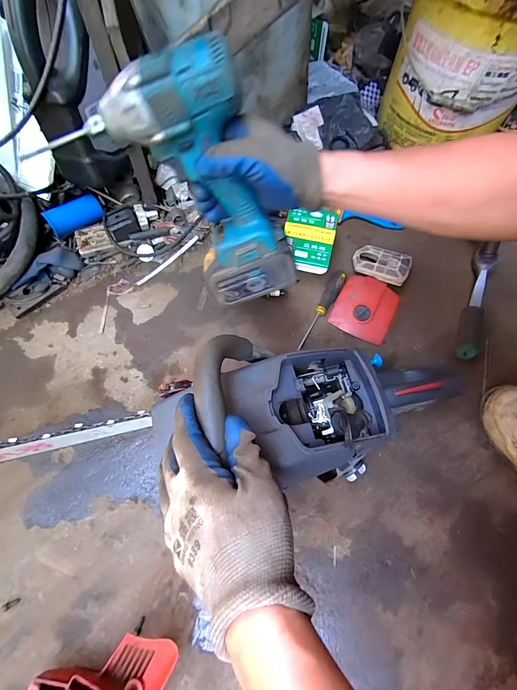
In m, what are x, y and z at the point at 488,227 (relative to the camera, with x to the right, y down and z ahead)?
(0.217, -0.111, 0.296)

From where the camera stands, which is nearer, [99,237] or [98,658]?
[98,658]

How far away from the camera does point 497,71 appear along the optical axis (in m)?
0.47

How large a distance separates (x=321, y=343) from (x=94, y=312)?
39.5 centimetres

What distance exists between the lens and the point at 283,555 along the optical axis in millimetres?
181

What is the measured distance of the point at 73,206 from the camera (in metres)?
0.55

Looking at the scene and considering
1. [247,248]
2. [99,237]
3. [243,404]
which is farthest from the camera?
[99,237]

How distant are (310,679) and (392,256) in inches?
22.97

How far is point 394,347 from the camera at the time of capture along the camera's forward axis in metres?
0.54

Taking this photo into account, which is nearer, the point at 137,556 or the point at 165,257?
the point at 137,556

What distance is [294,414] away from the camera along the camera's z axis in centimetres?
34.3

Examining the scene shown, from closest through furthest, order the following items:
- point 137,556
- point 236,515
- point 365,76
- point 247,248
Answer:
point 236,515 < point 247,248 < point 137,556 < point 365,76

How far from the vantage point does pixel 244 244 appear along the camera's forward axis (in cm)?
36.3

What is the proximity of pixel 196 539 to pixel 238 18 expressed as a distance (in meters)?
0.52

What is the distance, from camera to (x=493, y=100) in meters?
0.51

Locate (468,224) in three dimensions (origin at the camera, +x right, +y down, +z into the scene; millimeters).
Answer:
(203, -116, 302)

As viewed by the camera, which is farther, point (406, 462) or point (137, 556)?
point (406, 462)

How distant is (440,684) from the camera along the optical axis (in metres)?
0.35

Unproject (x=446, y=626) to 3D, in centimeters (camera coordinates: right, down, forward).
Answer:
(22.7, 34.1, 37.9)

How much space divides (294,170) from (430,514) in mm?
469

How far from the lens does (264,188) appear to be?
0.31 metres

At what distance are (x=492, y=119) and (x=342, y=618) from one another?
0.81 meters

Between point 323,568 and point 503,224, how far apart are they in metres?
0.44
